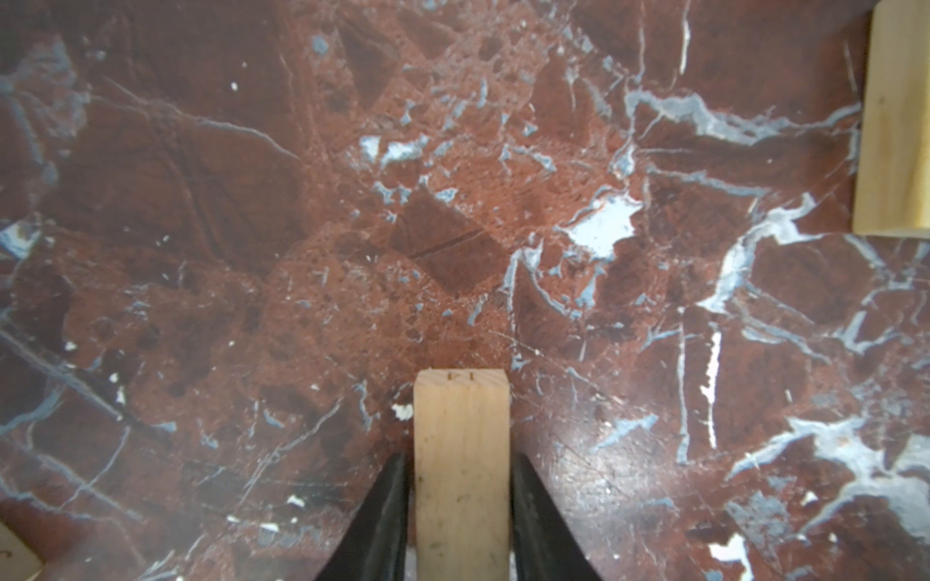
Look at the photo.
the move, not forward, that aims the claw at the plank at (460,418)?
A. 0.0 in right / 0.9 in up B. 0.0 in right / 0.9 in down
=> A. 0.0 in right / 0.9 in up
What distance is the plank at (460,418) from the camera at?
A. 3.3 in B. 1.5 in
=> A. 3.3 in
